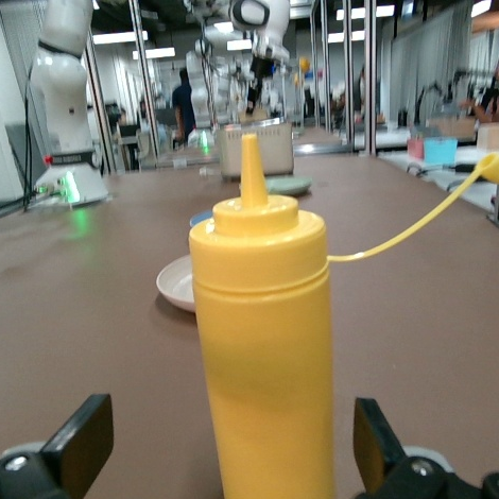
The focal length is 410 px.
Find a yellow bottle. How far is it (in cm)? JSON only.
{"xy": [259, 254], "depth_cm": 15.6}
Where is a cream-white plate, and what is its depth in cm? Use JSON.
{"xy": [174, 278], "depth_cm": 53.6}
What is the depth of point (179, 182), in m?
1.461
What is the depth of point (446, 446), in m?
0.260
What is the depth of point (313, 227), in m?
0.164
